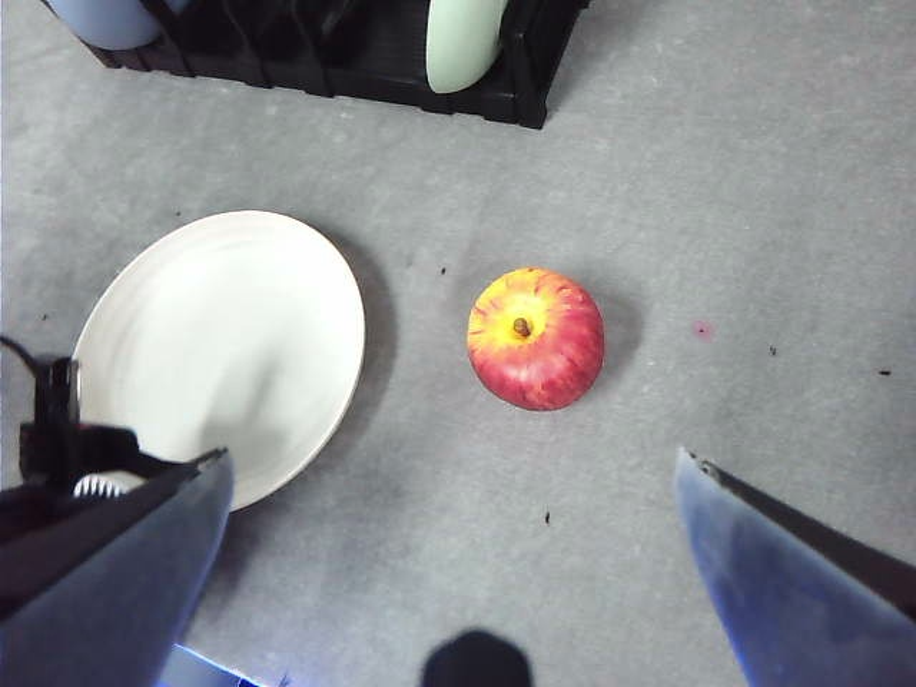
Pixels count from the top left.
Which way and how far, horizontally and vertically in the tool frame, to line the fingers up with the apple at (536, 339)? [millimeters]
33 millimeters to the right, 40 millimeters down.
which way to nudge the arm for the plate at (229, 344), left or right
Left.
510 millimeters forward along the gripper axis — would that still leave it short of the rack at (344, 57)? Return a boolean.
False
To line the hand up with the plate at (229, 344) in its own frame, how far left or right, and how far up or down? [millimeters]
158 millimeters to the left, 84 millimeters down.
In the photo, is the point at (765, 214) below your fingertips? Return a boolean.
False.
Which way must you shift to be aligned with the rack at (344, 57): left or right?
Left.
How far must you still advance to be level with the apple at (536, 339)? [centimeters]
Approx. 17.7 centimeters.
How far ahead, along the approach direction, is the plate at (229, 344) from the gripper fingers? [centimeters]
Approx. 28.3 centimeters.
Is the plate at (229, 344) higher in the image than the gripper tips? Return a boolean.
True.
